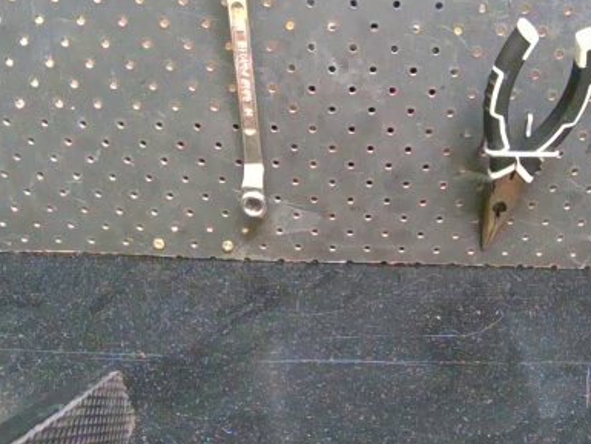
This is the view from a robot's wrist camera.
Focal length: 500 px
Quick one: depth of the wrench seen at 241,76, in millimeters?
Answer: Approx. 309 mm
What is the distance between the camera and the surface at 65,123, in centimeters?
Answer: Approx. 35.5 cm
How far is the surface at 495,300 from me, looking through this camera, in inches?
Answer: Approx. 13.1 in
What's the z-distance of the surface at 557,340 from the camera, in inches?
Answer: Approx. 11.7 in
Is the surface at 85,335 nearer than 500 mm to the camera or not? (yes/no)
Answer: Yes
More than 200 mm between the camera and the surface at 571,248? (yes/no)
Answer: Yes
